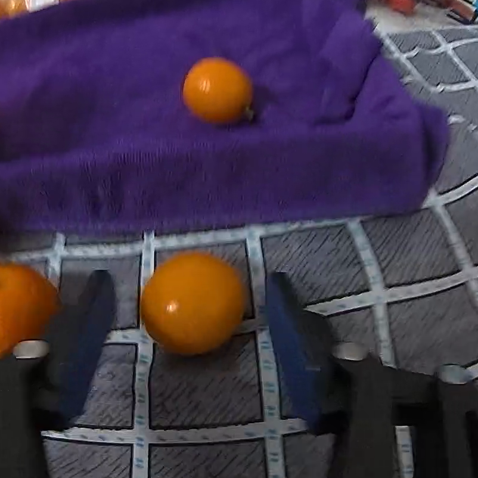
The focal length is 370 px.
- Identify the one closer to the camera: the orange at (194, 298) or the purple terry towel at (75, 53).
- Pretty sure it's the orange.
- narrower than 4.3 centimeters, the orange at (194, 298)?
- Yes.
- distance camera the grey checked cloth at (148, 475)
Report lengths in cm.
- Approximately 8.8 centimeters.
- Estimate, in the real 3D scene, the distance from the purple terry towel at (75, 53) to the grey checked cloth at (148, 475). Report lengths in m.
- Around 0.276 meters.
